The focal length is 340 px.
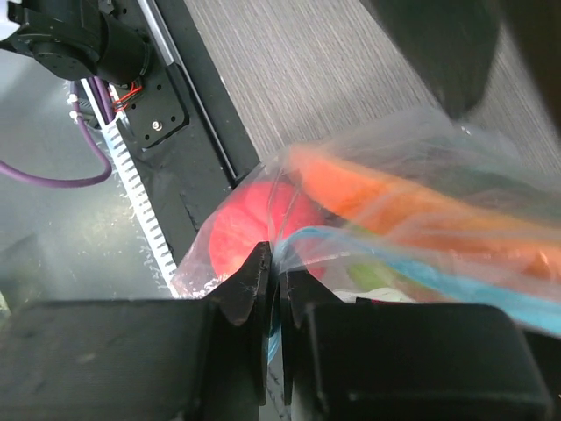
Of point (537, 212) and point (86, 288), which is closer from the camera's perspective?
point (537, 212)

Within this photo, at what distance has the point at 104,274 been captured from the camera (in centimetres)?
43.1

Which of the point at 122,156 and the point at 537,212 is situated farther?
the point at 122,156

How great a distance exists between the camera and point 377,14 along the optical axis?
4.68 inches

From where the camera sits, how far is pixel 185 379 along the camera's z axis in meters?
0.036

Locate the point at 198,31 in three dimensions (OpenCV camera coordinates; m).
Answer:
(-0.090, -0.193, 0.367)

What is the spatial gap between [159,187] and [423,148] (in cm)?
28.1

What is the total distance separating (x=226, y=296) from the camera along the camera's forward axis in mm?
87

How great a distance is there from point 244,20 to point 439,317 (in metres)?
0.378

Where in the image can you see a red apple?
(245, 226)

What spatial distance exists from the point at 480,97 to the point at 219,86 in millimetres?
289

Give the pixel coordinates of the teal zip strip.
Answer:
(412, 272)

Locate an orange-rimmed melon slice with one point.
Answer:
(394, 207)

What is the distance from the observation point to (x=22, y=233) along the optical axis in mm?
477

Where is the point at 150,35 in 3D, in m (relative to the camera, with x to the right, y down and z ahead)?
(-0.147, -0.195, 0.380)

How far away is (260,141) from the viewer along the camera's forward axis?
35.0 centimetres

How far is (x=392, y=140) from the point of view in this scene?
306mm

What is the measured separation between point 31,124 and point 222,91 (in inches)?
11.36

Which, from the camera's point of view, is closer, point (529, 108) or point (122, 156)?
point (529, 108)

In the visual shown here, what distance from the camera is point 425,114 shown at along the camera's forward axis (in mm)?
295
